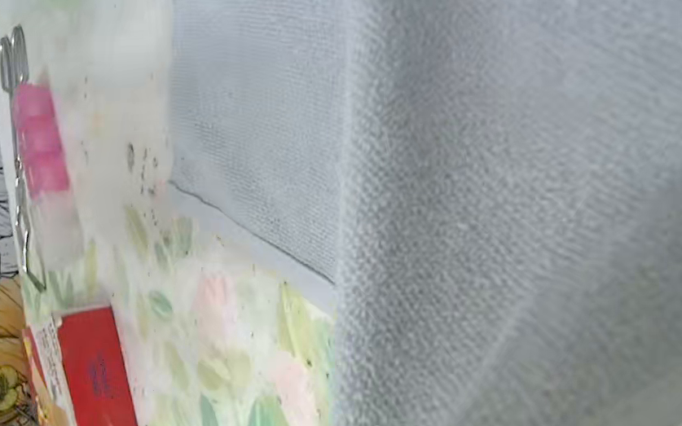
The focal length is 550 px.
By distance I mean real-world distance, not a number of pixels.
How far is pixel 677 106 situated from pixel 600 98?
15 millimetres

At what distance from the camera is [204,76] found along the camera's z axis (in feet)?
0.968

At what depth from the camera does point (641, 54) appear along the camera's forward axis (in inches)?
4.89

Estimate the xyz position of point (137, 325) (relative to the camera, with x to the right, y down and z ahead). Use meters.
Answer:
(-0.151, 0.080, 0.396)

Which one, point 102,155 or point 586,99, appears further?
point 102,155

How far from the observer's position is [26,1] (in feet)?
1.647

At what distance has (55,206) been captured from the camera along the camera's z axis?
464 mm

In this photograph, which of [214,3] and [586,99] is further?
[214,3]

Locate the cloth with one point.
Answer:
(587, 114)

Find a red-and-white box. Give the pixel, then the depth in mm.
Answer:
[96,376], 408 mm

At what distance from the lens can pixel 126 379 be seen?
1.382ft

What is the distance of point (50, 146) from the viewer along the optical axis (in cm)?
47.5

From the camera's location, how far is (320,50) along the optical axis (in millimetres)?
223

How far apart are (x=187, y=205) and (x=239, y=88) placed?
83 mm

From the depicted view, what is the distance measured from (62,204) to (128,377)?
0.151 m

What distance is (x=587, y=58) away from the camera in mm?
131

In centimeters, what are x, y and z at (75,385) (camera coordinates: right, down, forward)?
(-20.0, 12.3, 39.8)

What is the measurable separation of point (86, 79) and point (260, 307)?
0.801ft
